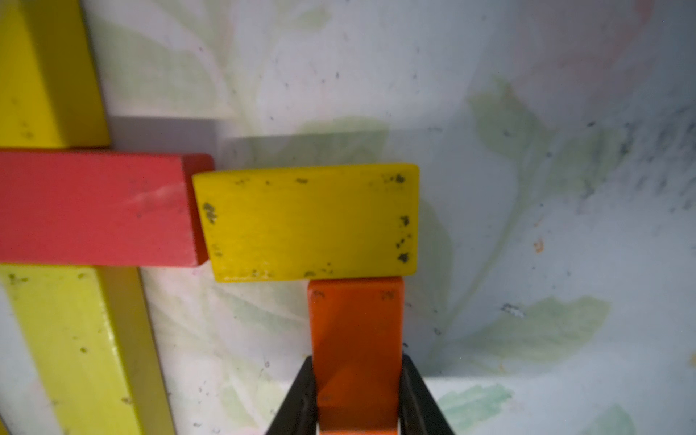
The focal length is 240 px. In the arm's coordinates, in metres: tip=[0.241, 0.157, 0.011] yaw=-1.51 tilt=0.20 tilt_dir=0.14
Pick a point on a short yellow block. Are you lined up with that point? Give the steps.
Short yellow block: pixel (309, 222)
Where the gripper would land: (350, 362)
Offset right in the image ~ -0.011 m
Offset up in the image ~ 0.056 m
Image right, in the arm's axes = (cos(yaw), sin(yaw)) = (cos(-1.51), sin(-1.51)) = (0.061, -0.998)
Image up, in the arm's axes = (-sin(yaw), cos(yaw)) = (0.998, 0.061)
Move = offset right * image right + offset up * image up = -0.011 * (0.061, -0.998) + 0.056 * (0.998, 0.061) = (0.055, 0.014) m
Target = tip + move = (0.241, 0.157) + (0.055, 0.014) = (0.296, 0.171) m
Length of the move = sqrt(0.055**2 + 0.014**2) = 0.057 m
Lined up (within 0.02 m)? 0.057 >= 0.02, so no
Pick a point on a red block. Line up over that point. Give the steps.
Red block: pixel (94, 207)
Where the gripper would land: (350, 362)
Offset right in the image ~ -0.068 m
Offset up in the image ~ 0.060 m
Image right, in the arm's axes = (cos(yaw), sin(yaw)) = (cos(-1.51), sin(-1.51)) = (0.061, -0.998)
Image up, in the arm's axes = (-sin(yaw), cos(yaw)) = (0.998, 0.061)
Move = offset right * image right + offset up * image up = -0.068 * (0.061, -0.998) + 0.060 * (0.998, 0.061) = (0.056, 0.072) m
Target = tip + move = (0.241, 0.157) + (0.056, 0.072) = (0.297, 0.229) m
Length of the move = sqrt(0.056**2 + 0.072**2) = 0.091 m
Lined up to begin with (within 0.02 m)? 0.091 >= 0.02, so no
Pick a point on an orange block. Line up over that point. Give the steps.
Orange block: pixel (356, 320)
Where the gripper would land: (350, 362)
Offset right in the image ~ 0.002 m
Offset up in the image ~ 0.029 m
Image right, in the arm's axes = (cos(yaw), sin(yaw)) = (cos(-1.51), sin(-1.51)) = (0.061, -0.998)
Image up, in the arm's axes = (-sin(yaw), cos(yaw)) = (0.998, 0.061)
Move = offset right * image right + offset up * image up = 0.002 * (0.061, -0.998) + 0.029 * (0.998, 0.061) = (0.029, 0.000) m
Target = tip + move = (0.241, 0.157) + (0.029, 0.000) = (0.270, 0.157) m
Length of the move = sqrt(0.029**2 + 0.000**2) = 0.029 m
Lined up to begin with (within 0.02 m)? 0.029 >= 0.02, so no
